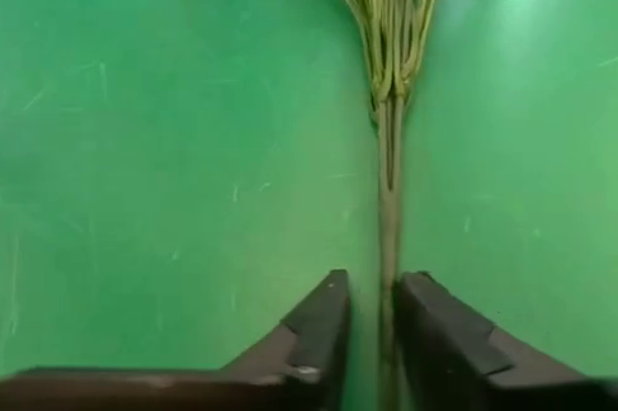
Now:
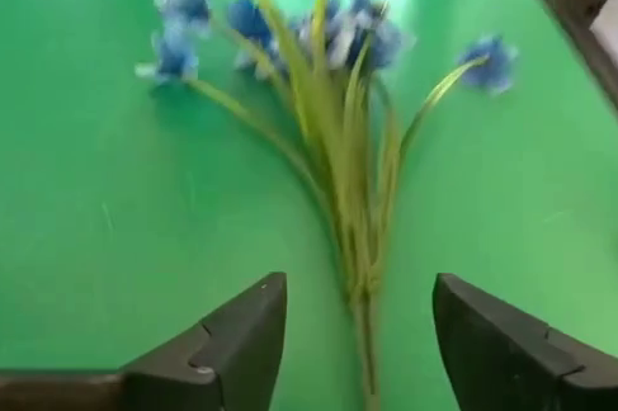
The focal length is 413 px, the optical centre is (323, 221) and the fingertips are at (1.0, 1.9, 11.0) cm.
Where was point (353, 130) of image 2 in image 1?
out of view
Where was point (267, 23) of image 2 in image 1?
out of view
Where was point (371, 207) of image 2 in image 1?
[407, 5]
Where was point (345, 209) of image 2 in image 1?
[377, 7]
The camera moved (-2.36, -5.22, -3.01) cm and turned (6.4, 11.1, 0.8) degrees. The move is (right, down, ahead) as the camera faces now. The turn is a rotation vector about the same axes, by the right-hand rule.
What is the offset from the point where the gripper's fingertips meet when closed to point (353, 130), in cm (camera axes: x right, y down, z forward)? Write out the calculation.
Match in image 1: out of view, so can't triangulate
Depth by eye ≈ 18.9 cm
Right of the camera = (x − centre x) × depth / focal length = (353 − 323) × 18.9 / 413 = 1.4 cm
Down from the camera = (y − centre y) × depth / focal length = (130 − 221) × 18.9 / 413 = -4.2 cm
Offset = (right, down, depth) − fingertips = (1.4, -4.2, 18.9) − (1.0, 1.9, 11.0) = (0.4, -6.1, 7.9) cm
Would the fingertips close on that exact spot? no
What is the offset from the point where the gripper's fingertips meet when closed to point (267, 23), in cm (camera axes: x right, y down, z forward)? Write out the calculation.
Match in image 1: out of view, so can't triangulate
Depth by eye ≈ 21.8 cm
Right of the camera = (x − centre x) × depth / focal length = (267 − 323) × 21.8 / 413 = -3.0 cm
Down from the camera = (y − centre y) × depth / focal length = (23 − 221) × 21.8 / 413 = -10.5 cm
Offset = (right, down, depth) − fingertips = (-3.0, -10.5, 21.8) − (1.0, 1.9, 11.0) = (-4.0, -12.4, 10.8) cm
Would the fingertips close on that exact spot? no
